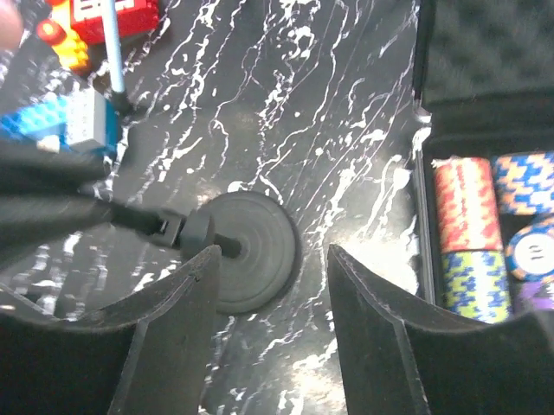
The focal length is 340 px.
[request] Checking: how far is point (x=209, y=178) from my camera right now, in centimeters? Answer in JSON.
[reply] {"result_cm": 35.1}
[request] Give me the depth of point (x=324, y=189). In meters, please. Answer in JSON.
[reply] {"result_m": 0.317}
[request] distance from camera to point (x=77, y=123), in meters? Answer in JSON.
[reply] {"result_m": 0.364}
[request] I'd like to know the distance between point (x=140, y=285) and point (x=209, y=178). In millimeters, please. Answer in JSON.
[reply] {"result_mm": 128}
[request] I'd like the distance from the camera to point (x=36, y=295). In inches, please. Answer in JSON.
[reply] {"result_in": 14.3}
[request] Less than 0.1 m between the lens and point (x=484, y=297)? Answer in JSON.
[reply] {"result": false}
